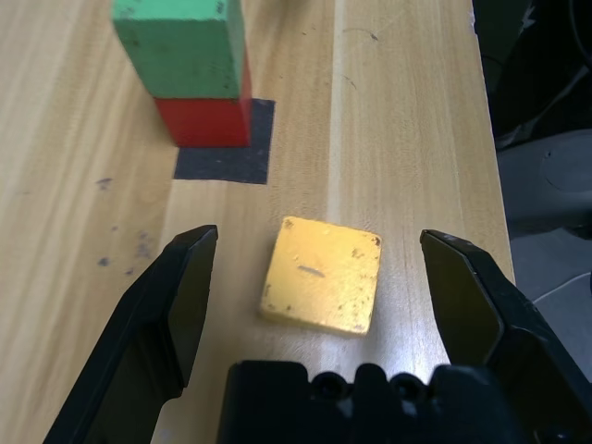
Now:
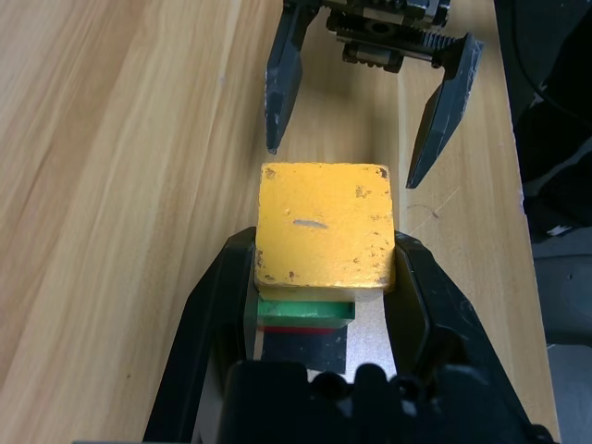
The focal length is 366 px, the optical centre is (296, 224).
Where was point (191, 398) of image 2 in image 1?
on the gripper
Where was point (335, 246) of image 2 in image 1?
moved
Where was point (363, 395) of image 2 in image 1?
on the gripper
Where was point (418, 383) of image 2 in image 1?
on the gripper
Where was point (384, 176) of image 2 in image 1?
moved
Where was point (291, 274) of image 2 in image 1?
moved
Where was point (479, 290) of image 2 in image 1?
[421, 103]
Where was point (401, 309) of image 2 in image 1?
on the gripper
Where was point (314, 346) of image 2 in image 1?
[233, 159]
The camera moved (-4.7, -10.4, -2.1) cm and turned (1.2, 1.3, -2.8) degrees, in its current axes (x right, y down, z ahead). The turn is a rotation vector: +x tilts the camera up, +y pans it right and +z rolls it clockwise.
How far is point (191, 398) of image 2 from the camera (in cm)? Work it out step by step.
Match in image 1: it moves with the camera, so can't triangulate
Estimated depth ≈ 6.3 cm
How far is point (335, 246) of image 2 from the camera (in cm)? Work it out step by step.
Match in image 1: it moved, so can't triangulate
Estimated depth ≈ 10.7 cm
